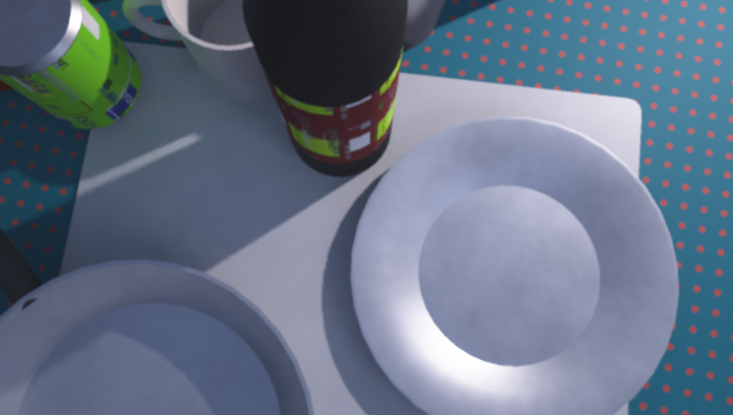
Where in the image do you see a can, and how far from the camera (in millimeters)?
(50, 47), 360 millimeters

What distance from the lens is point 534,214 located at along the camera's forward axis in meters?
0.450

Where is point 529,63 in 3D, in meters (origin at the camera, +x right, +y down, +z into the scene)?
(0.125, -0.111, 0.479)

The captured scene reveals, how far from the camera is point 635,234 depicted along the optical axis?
43.8 cm

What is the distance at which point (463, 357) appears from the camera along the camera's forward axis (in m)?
0.430

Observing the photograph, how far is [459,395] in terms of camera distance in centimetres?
41.7

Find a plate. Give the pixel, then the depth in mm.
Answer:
(514,279), 441 mm

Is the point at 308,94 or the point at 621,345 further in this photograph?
the point at 621,345

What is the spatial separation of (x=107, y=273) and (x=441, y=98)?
0.269 meters

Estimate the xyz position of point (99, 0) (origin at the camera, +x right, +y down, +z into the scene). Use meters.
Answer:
(-0.212, -0.164, 0.488)

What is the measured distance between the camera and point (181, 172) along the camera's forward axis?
459 millimetres

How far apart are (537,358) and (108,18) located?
41.4cm

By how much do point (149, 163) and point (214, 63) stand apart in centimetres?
10.2

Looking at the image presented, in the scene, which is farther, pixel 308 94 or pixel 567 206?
pixel 567 206

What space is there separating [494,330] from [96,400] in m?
0.281

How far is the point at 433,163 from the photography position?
446 mm

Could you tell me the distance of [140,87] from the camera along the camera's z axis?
466 millimetres

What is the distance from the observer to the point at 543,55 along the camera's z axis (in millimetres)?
480
